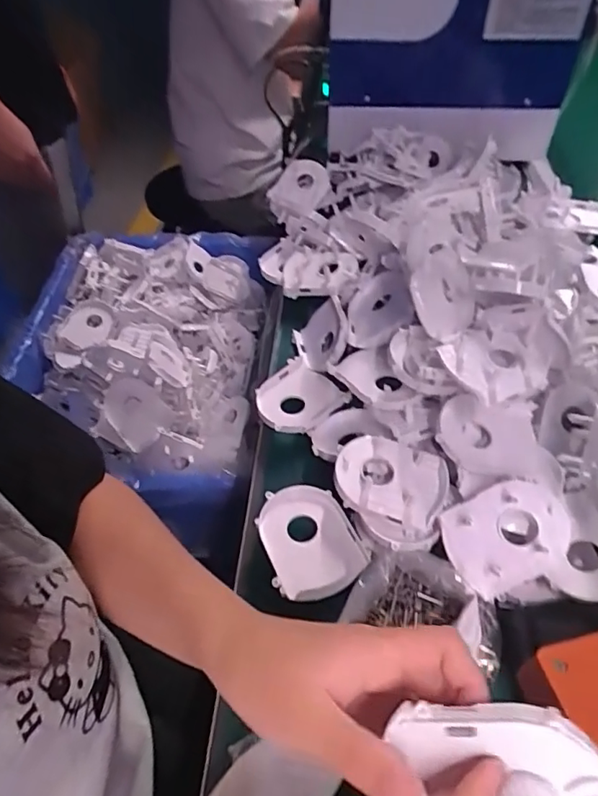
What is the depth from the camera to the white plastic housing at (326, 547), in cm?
39.6
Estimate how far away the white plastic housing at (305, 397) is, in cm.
49.2
